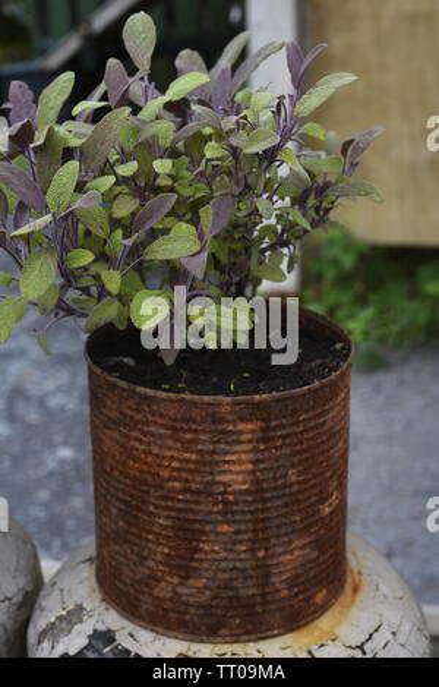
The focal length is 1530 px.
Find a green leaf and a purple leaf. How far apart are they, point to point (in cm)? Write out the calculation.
Green leaf: pixel (104, 138), depth ≈ 91.0 cm
Purple leaf: pixel (151, 216), depth ≈ 91.8 cm
Offset in the image plane ≈ 5.3 cm
Depth offset = 91.8 - 91.0 = 0.8 cm
Total distance = sqrt(offset in the image plane^2 + depth offset^2) = sqrt(5.3^2 + 0.8^2) = 5.4 cm
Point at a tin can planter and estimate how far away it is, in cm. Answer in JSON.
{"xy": [220, 503], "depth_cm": 94.4}
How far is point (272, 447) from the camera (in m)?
0.937
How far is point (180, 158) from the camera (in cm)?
97.3
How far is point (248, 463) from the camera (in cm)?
93.6
